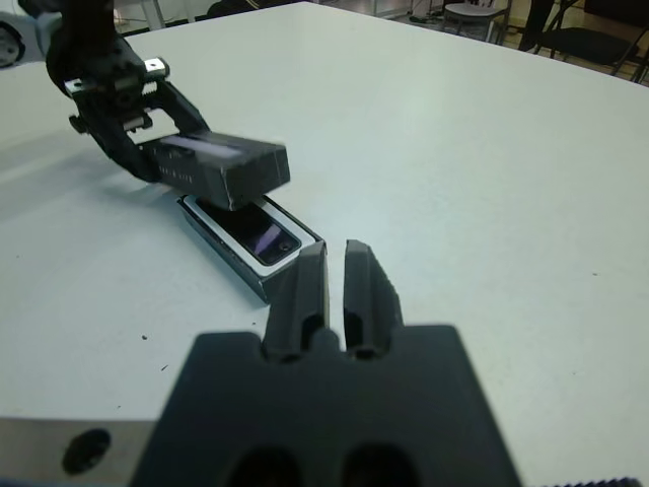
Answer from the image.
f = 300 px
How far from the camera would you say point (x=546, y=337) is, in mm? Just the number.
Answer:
164
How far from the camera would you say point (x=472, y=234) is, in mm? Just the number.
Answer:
217
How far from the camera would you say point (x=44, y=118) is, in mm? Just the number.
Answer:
359
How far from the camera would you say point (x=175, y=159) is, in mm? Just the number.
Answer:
205
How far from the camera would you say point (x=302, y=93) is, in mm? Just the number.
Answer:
395
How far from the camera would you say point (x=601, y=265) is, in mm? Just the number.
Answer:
198
